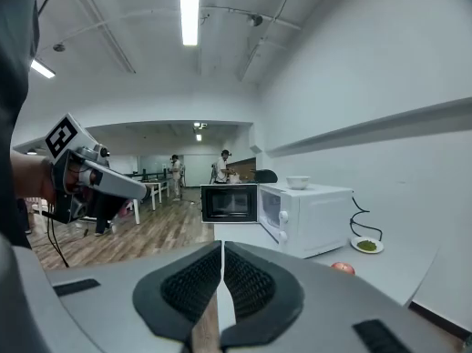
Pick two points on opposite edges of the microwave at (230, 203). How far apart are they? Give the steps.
Actual size ≈ 34.4 cm
Endpoints: (201, 203), (256, 203)
Size in pixels = 256 - 201 = 55 px
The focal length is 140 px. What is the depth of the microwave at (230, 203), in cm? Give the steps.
Distance from the camera = focal length × actual size / size in pixels = 140 × 34.4 / 55 = 87.6 cm
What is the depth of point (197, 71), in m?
2.67
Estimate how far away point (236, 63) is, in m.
2.45
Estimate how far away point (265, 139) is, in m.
2.82
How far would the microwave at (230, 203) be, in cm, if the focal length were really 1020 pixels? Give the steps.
Distance from the camera = focal length × actual size / size in pixels = 1020 × 34.4 / 55 = 638.0 cm
